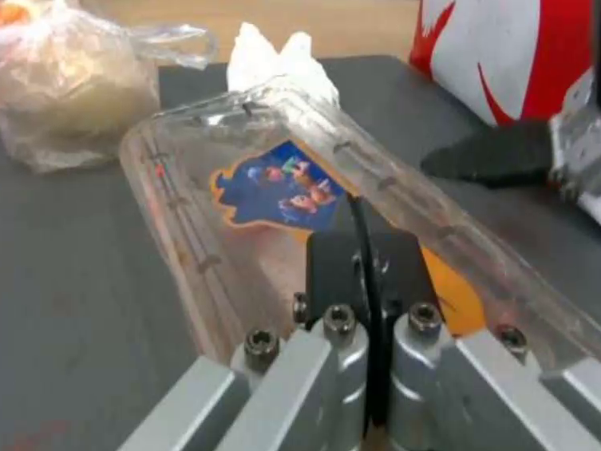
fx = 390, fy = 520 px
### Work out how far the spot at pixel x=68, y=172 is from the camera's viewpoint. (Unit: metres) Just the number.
0.224

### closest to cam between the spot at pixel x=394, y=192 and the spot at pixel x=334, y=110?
spot at pixel x=394, y=192

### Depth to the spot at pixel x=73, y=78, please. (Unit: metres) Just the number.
0.195

